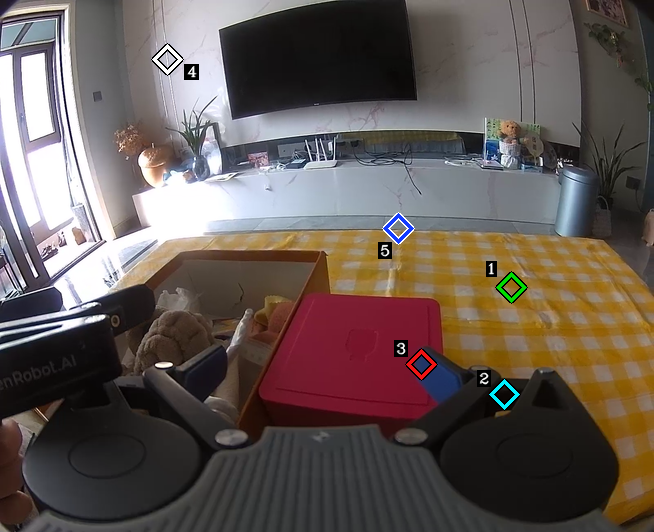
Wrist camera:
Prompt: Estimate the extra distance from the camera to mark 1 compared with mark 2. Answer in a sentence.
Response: With mark 2 set to zero depth, mark 1 sits at 33.7 cm.

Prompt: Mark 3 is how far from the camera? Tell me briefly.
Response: Mark 3 sits 12.2 cm from the camera.

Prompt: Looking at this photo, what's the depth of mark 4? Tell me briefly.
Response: The photo places mark 4 at a depth of 170.8 cm.

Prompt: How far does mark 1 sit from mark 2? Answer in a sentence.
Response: The segment joining mark 2 and mark 1 has a length of 41.4 cm.

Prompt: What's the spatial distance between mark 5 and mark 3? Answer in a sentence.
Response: Measured point to point, mark 5 and mark 3 are 155.1 cm apart.

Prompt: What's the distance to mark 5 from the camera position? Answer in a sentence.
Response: From the viewpoint of this photo, mark 5 is 160.1 cm away.

